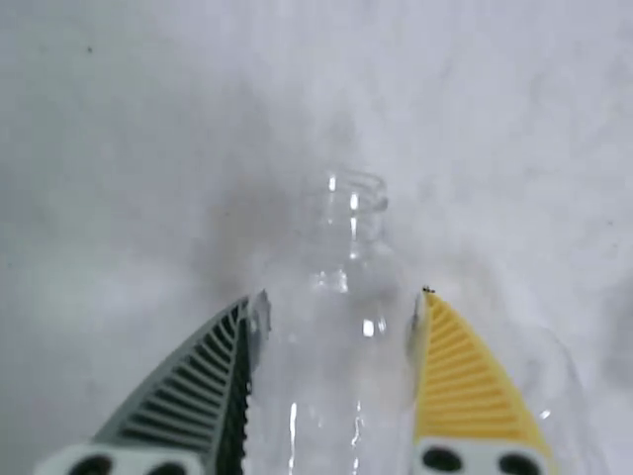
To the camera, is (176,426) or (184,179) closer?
(176,426)

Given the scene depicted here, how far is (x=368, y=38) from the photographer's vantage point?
4.73 inches

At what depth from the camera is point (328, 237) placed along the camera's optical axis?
13.5cm

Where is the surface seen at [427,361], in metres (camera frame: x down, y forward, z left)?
(0.029, 0.107, -0.026)

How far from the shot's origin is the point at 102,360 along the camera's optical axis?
14.4 cm

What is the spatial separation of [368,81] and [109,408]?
0.132m

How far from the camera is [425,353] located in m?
0.109

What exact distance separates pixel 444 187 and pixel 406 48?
0.040m

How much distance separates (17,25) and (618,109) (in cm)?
16.6

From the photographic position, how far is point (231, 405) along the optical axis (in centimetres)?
9.6

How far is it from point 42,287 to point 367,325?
0.100 m

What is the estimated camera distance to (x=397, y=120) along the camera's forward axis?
0.411 feet

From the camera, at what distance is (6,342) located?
0.142 meters

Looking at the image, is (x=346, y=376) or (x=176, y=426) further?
(x=346, y=376)

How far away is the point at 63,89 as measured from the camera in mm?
123

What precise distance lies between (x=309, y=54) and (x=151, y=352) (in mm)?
102

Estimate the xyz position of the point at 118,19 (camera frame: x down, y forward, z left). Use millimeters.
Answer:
(-58, 119, 53)

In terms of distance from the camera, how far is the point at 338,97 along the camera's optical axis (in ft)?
0.406

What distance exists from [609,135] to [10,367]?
0.196m

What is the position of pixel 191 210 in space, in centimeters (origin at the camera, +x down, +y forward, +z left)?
(-0.8, 13.2, 3.7)

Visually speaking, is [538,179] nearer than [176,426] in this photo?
No
